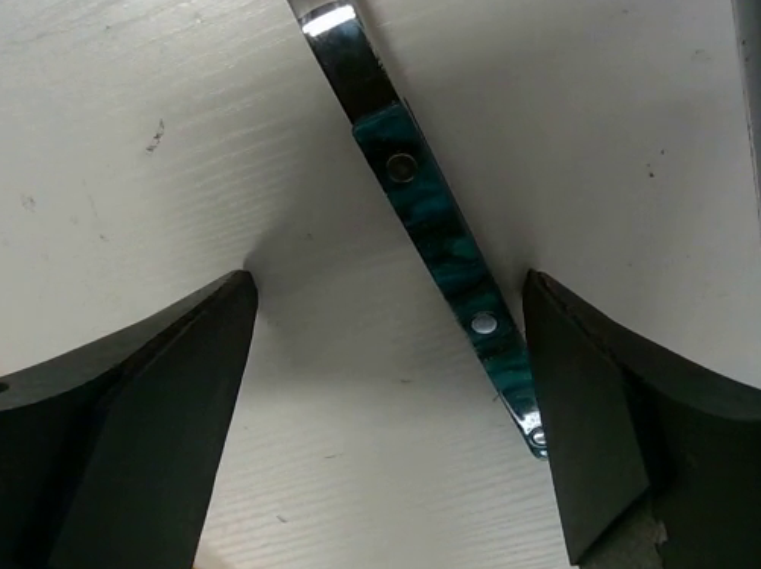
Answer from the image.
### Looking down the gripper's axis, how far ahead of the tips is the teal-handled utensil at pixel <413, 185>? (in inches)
roughly 0.3in

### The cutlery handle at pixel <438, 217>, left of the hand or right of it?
right

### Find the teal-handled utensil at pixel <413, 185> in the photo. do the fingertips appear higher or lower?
lower

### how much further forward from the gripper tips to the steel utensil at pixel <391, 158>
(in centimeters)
roughly 0.9cm

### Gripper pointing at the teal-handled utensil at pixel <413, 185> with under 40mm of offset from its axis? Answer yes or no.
yes

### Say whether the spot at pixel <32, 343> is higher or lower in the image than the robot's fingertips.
lower

